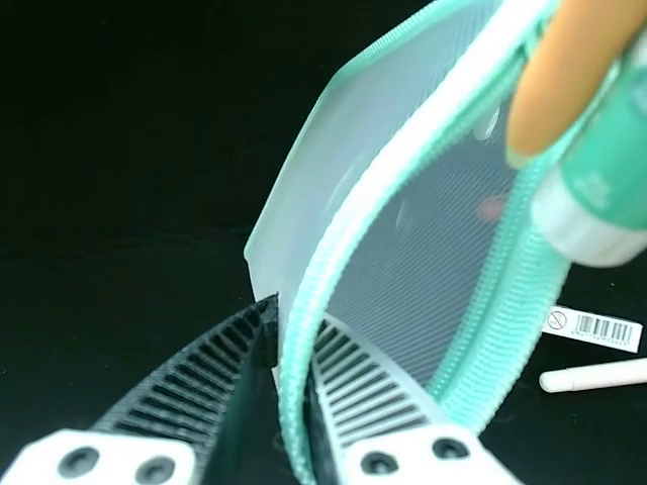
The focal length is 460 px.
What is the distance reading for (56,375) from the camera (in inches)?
13.32

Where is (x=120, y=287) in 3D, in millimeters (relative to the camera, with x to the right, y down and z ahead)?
(-145, 32, 328)

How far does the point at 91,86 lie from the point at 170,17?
3.01 inches

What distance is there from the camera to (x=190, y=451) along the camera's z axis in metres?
0.074

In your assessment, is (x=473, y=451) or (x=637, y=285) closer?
(x=473, y=451)

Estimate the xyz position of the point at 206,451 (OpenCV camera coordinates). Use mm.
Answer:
(-20, 36, 79)

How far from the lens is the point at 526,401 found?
0.897ft

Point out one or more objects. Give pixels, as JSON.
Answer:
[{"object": "teal mesh pouch", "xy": [403, 254]}]

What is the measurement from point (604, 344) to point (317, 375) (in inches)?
9.19

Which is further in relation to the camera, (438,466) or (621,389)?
(621,389)

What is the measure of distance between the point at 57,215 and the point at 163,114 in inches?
4.35

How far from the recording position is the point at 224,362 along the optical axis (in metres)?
0.105

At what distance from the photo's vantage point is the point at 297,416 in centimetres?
10.6

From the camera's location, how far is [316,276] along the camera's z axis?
9.8cm

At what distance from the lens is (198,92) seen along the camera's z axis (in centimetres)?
31.6

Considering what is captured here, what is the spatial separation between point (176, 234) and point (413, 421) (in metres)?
0.265

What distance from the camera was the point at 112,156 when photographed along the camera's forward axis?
0.329 metres

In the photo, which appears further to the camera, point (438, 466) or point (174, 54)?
point (174, 54)
